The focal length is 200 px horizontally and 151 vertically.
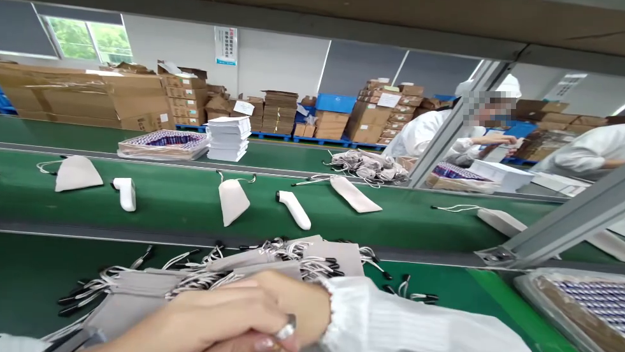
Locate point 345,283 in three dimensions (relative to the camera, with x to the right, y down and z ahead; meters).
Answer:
(0.030, 0.137, 0.197)

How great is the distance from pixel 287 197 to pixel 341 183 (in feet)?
0.634

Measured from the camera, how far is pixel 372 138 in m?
3.445

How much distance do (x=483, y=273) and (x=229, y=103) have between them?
11.387ft

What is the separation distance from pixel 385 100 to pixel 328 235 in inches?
124.23

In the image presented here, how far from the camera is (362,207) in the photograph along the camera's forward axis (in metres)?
0.532

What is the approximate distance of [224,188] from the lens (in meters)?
0.452

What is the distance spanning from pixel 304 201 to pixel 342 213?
0.105m

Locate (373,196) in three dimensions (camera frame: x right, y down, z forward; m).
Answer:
(0.185, 0.082, 0.651)

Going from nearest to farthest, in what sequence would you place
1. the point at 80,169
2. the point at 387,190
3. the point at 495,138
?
the point at 80,169 < the point at 387,190 < the point at 495,138

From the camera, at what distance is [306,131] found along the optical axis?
11.095 feet

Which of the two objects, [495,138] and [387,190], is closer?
[387,190]

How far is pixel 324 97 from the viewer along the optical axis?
289.2cm

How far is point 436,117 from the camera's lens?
1.024m

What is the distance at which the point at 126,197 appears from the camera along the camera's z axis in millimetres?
370

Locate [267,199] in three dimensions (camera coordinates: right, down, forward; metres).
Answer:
(-0.119, 0.082, 0.506)

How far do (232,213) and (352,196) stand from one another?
32.1cm

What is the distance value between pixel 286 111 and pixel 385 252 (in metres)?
3.018

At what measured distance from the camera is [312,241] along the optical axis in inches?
13.42

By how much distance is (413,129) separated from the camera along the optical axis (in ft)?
3.590

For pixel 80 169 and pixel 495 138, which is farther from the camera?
pixel 495 138

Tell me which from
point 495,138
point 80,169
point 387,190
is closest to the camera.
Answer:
point 80,169
